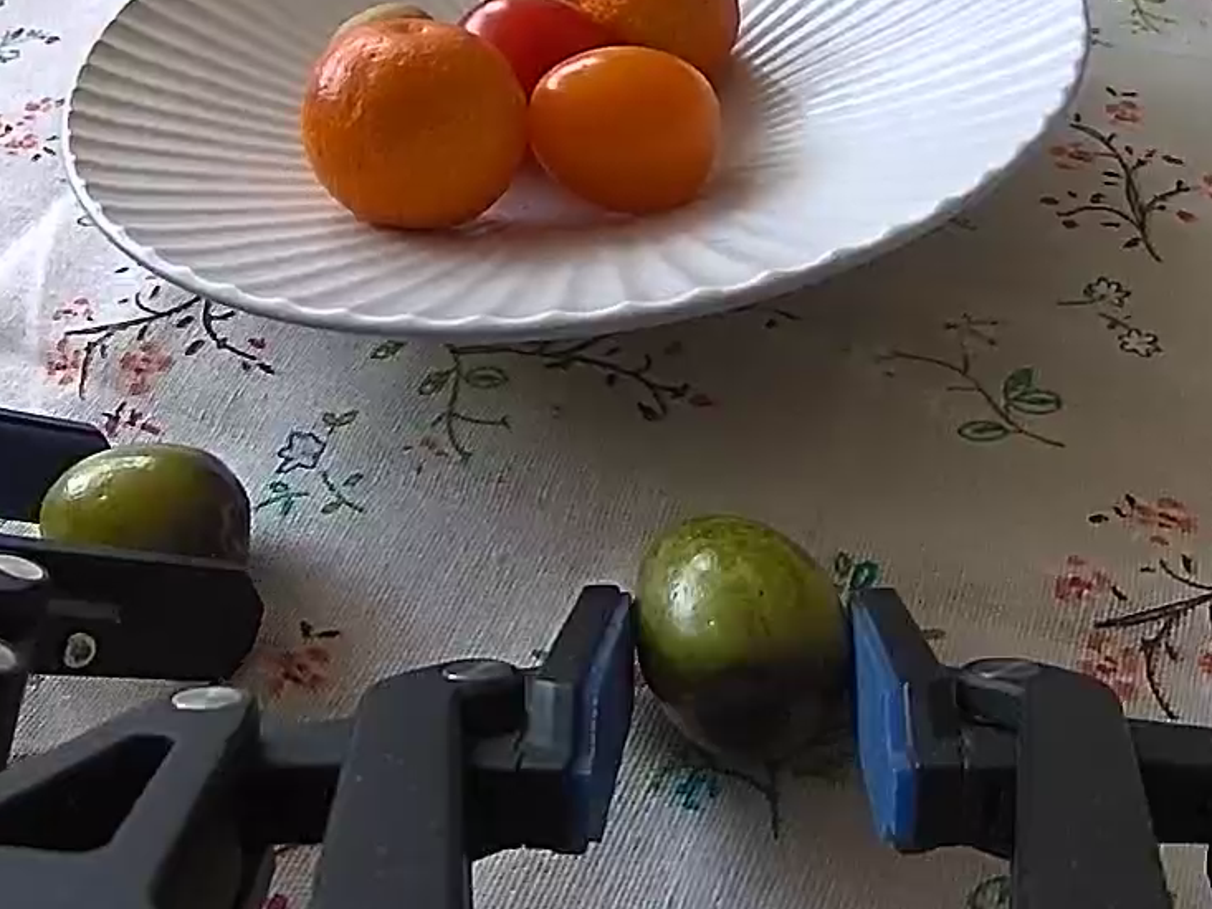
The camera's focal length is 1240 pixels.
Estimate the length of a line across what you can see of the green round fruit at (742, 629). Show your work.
Real size: about 2.9 cm
Edges: (737, 518), (749, 760)
Size in pixels = sqrt((749 - 737)^2 + (760 - 518)^2) = 242 px
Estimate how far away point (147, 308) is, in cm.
22.7
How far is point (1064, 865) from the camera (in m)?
0.067
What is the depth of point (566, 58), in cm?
24.5
